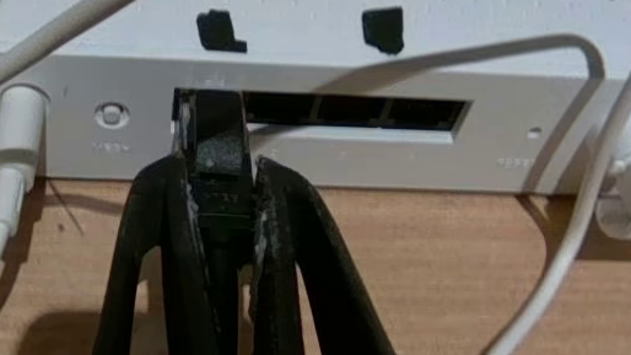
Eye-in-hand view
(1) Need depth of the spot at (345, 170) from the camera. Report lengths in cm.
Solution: Depth: 18.5 cm.
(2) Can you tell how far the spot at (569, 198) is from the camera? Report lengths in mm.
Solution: Estimated at 204 mm.
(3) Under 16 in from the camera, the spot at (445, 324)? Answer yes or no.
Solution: Yes.
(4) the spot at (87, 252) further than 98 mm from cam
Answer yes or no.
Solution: Yes.
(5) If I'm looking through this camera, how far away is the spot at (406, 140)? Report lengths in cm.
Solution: 18.1 cm from the camera.
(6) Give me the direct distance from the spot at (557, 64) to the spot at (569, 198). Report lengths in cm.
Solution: I get 4.3 cm.
